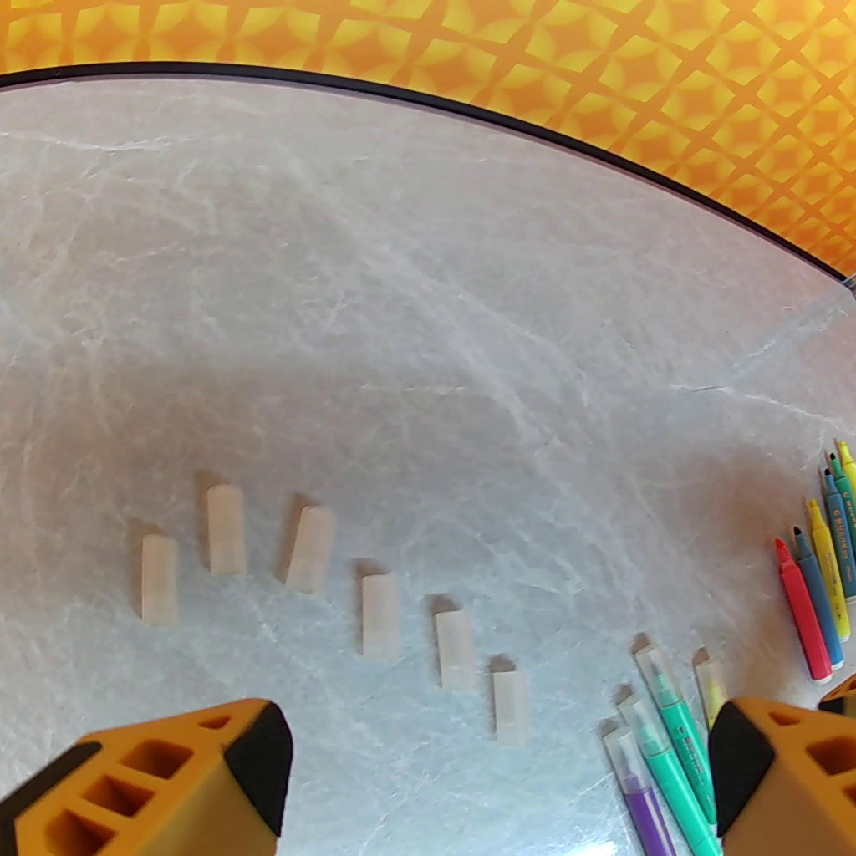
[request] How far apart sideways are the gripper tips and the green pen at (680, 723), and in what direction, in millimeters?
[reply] right by 116 mm
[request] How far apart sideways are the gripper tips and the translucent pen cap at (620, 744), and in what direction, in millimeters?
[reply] right by 78 mm
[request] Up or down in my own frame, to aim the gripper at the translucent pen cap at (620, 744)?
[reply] down
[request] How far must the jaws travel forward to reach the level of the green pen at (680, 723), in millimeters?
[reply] roughly 104 mm
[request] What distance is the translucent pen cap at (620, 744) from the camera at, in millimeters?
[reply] roughly 252 mm
